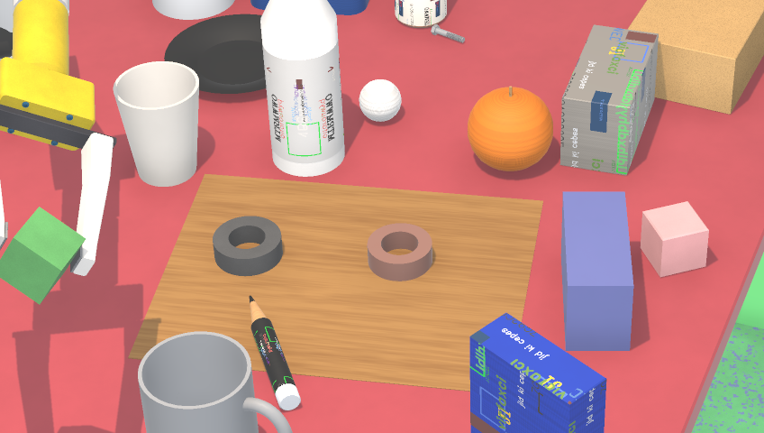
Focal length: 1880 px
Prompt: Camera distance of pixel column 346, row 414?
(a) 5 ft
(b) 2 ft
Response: (a)

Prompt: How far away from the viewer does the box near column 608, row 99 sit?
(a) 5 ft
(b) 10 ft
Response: (a)

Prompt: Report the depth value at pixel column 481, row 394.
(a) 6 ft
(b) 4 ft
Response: (b)

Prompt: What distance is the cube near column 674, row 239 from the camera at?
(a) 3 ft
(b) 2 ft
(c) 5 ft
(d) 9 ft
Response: (c)

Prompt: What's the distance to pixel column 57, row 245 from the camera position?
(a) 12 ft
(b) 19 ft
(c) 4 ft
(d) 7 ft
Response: (c)

